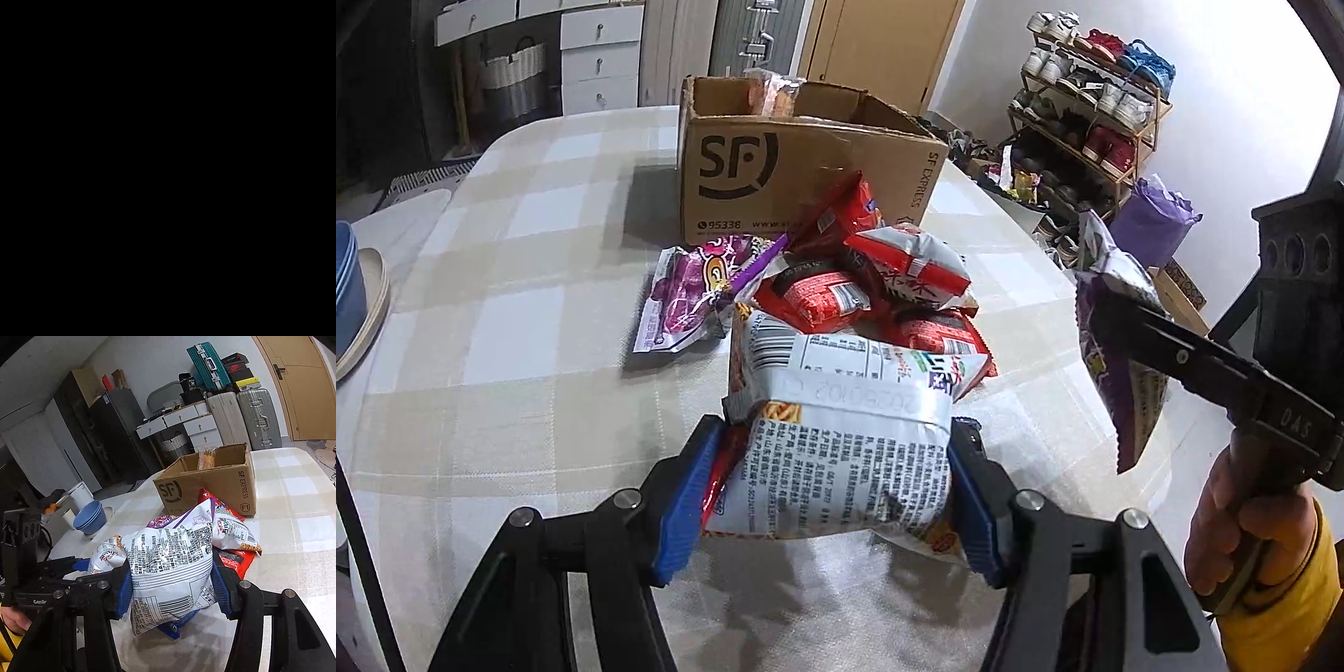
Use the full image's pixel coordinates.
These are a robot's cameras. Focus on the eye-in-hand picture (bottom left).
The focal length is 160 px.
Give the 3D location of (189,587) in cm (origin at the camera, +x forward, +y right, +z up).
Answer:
(8.7, 1.3, -5.1)

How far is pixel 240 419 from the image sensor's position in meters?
1.343

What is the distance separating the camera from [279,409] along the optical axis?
54.81 inches

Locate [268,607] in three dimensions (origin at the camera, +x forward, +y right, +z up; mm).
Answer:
(54, 50, -51)

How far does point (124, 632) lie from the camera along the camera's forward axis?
0.179 meters

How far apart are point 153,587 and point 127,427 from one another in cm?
220.8

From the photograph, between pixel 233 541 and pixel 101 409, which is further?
pixel 101 409

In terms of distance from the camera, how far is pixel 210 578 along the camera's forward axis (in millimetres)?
96

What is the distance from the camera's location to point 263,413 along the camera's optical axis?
3.837ft

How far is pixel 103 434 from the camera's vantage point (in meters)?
2.139

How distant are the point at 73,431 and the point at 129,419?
1335 millimetres

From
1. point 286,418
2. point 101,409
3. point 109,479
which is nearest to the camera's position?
point 286,418

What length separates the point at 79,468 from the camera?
2.898 meters

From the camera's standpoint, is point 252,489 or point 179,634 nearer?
point 179,634

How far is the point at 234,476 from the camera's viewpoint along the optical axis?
0.240 meters

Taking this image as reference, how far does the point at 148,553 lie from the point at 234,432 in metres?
1.736

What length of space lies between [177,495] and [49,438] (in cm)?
381.8
